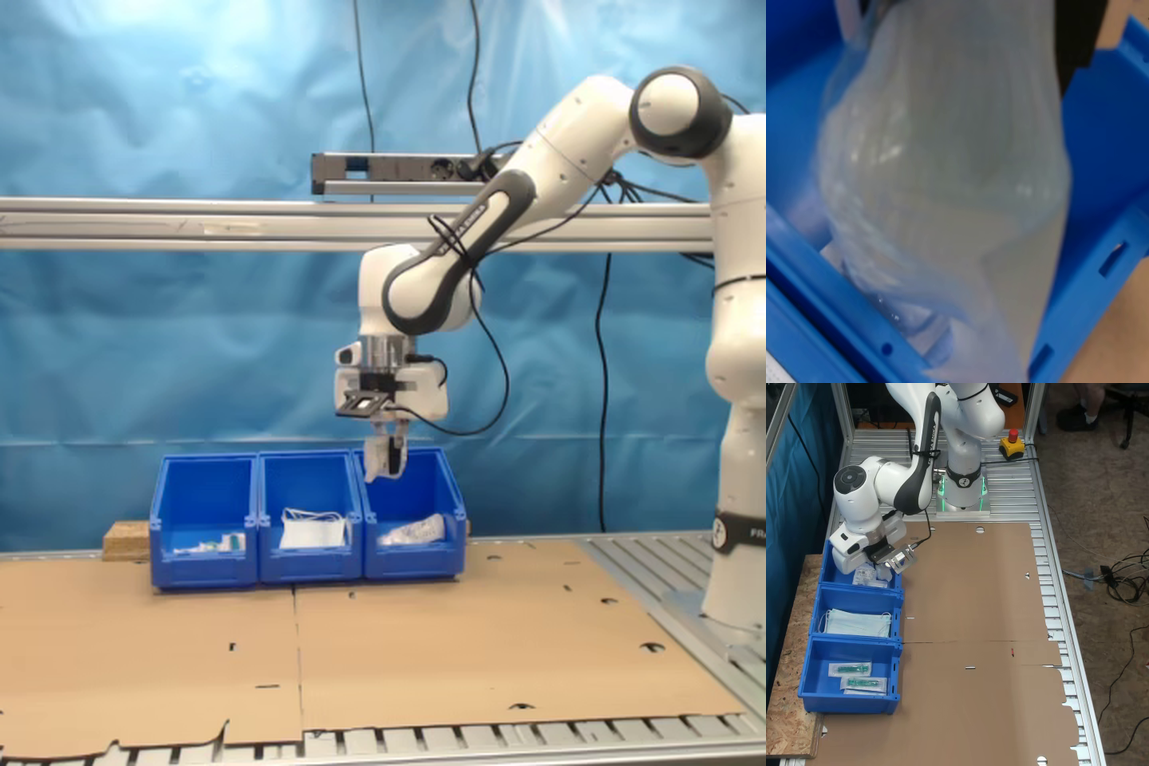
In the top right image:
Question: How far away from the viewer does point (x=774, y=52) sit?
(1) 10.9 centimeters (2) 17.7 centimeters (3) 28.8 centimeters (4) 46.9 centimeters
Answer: 3

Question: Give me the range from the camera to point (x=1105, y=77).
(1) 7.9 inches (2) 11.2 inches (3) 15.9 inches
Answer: 1

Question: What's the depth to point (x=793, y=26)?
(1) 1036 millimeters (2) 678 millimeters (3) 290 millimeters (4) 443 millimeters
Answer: 3

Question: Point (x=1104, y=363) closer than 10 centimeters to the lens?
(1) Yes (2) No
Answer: 2

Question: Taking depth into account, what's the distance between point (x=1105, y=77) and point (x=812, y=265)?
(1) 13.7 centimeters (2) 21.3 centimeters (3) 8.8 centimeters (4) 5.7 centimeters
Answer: 1

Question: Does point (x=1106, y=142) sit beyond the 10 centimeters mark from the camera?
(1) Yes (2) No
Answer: 1

